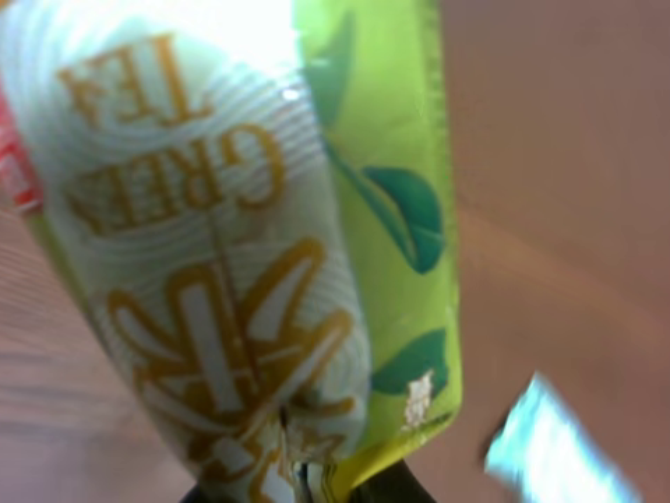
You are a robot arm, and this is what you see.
Of the two, pixel (177, 468) and pixel (494, 348), which is closest to the camera?
A. pixel (177, 468)
B. pixel (494, 348)

A

Which is nearest the camera out of pixel (459, 227) and pixel (134, 404)?
A. pixel (134, 404)
B. pixel (459, 227)

A

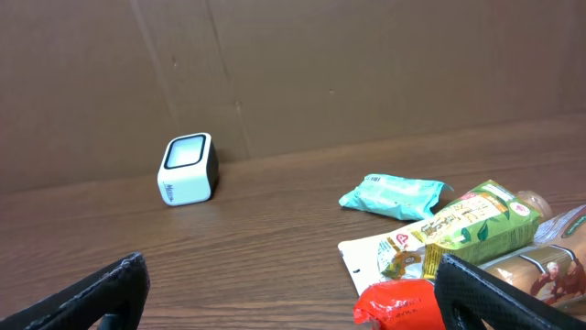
Of the two, pixel (83, 240) and pixel (279, 130), which is closest to the camera?
A. pixel (83, 240)
B. pixel (279, 130)

A

Which is nearest the camera out of pixel (440, 40) and pixel (505, 252)?
A. pixel (505, 252)
B. pixel (440, 40)

A

